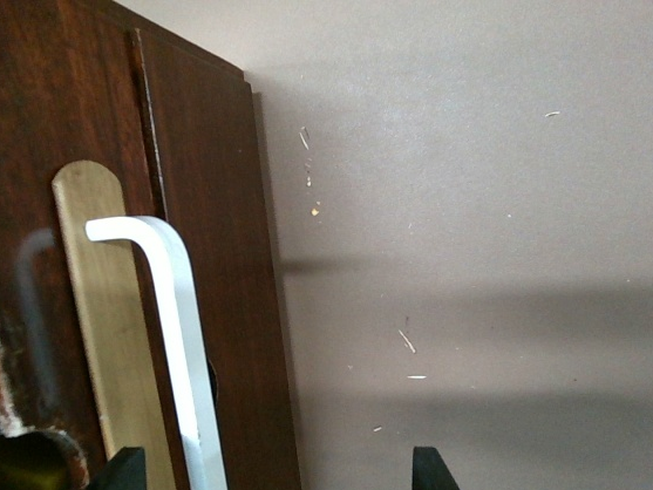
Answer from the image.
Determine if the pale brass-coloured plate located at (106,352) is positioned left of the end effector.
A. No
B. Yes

B

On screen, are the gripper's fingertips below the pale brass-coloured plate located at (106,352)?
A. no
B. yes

B

